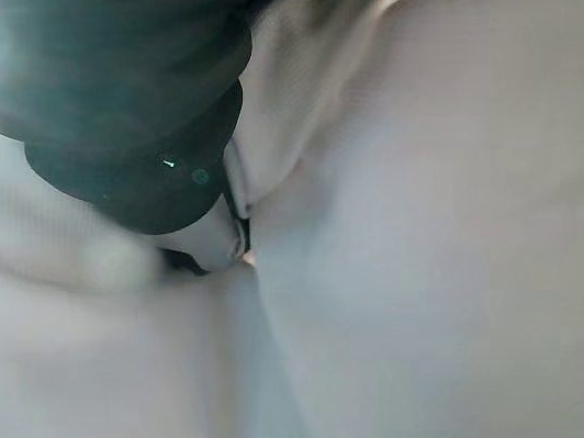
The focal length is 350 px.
[request] Could you estimate how far point column 73, row 42 is from the camera?
a. 3.1 cm b. 6.5 cm c. 14.1 cm
[reply] b
[request] Less than 4 cm between the lens and point column 284, row 150?
a. No b. Yes
[reply] a
[request] What's the camera's distance to point column 11, row 42?
a. 11.4 cm b. 19.8 cm c. 34.5 cm d. 6.5 cm
[reply] d
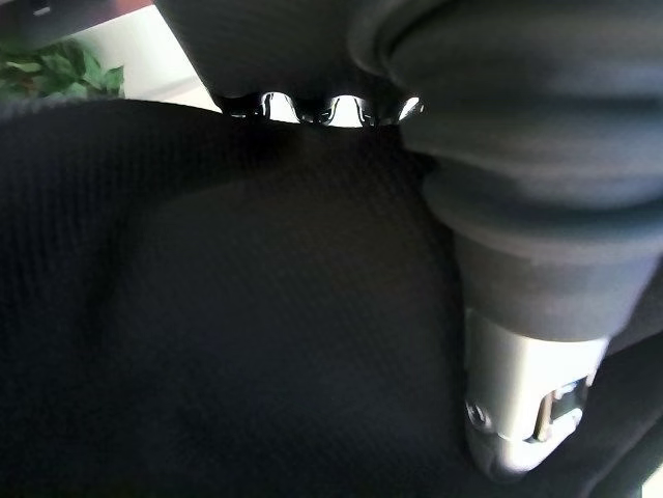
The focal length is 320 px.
[request] Could you estimate how far point column 565, row 79 is from the camera?
a. 2.7 cm b. 5.0 cm
[reply] b
[request] Less than 3.5 cm between the lens and point column 338, row 29?
a. Yes b. No
[reply] b
[request] What's the camera's distance to point column 350, row 273?
a. 12.1 cm b. 22.6 cm c. 6.5 cm
[reply] c
